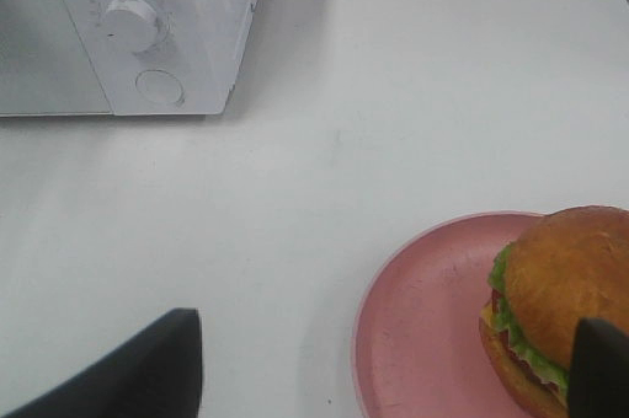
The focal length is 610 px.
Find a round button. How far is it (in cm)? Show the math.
Location: (159, 86)
Opposite edges: (137, 87), (181, 87)
Span in the image = 181 - 137 = 44 px
True span ≈ 3.5 cm
Distance = focal length × true span / span in the image = 610 × 3.5 / 44 = 48.5 cm
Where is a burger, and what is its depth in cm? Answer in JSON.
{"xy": [602, 262], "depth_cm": 29.3}
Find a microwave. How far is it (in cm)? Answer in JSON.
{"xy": [126, 19], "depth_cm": 43.6}
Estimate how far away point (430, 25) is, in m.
0.626
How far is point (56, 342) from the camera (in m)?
0.401
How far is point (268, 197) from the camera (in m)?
0.475
